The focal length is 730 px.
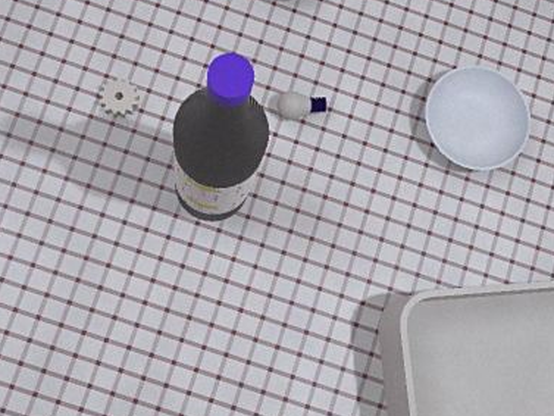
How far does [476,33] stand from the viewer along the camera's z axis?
2.725 ft

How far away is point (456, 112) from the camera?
804mm

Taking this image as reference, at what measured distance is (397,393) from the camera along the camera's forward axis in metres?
0.694

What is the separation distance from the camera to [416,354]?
0.746 m

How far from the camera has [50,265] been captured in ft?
2.362

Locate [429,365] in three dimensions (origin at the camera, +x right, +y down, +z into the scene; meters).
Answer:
(0.156, 0.160, 0.745)

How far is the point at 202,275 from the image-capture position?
737mm

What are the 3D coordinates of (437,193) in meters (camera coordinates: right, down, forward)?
(0.170, -0.015, 0.787)

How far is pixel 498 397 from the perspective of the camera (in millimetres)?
748

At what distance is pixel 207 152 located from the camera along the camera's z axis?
546mm

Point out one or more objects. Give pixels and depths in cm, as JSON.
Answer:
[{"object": "bowl", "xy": [478, 118], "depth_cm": 80.6}, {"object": "bottle", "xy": [219, 141], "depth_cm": 53.4}, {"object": "bin", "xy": [545, 409], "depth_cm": 75.1}]
